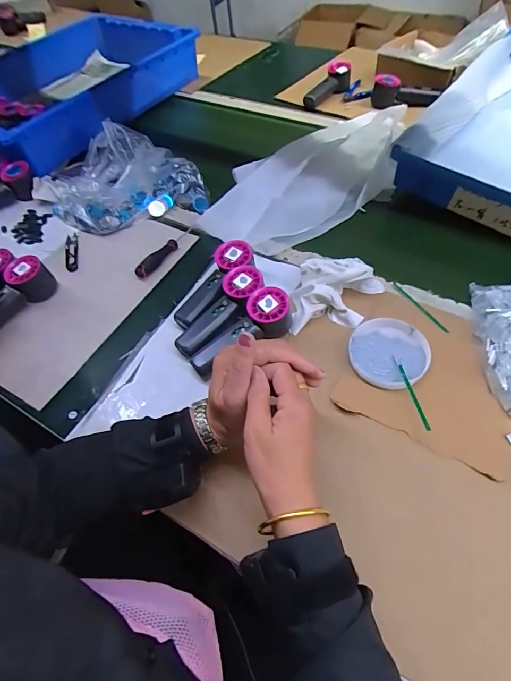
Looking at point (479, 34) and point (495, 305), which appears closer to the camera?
point (495, 305)

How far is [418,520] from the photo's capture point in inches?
15.94

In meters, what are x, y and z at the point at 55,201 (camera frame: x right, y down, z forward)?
(-0.395, -0.275, 0.767)

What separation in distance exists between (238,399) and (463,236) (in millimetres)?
533

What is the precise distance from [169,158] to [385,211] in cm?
44.1

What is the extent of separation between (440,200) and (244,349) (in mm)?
545

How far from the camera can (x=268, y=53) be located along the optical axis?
119.6 centimetres

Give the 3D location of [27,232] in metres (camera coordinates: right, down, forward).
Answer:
(-0.432, -0.204, 0.737)

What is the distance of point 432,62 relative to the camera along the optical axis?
0.944 metres

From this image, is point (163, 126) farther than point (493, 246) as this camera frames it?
Yes

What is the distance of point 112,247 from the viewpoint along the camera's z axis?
0.690 metres

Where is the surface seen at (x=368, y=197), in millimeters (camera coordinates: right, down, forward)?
(210, -264, 720)

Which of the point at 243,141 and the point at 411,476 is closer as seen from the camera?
the point at 411,476

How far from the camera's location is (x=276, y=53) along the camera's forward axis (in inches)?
46.52

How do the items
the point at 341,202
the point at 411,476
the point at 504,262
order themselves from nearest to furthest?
the point at 411,476, the point at 504,262, the point at 341,202

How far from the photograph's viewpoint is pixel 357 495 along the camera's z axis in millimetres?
421

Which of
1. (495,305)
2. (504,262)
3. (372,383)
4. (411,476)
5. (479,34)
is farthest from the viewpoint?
(479,34)

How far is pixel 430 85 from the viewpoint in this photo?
944mm

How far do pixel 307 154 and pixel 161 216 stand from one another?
0.974 ft

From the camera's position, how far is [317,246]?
0.648 meters

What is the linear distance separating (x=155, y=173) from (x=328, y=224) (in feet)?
1.179

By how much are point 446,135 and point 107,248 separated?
646mm

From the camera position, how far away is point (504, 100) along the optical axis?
830 millimetres
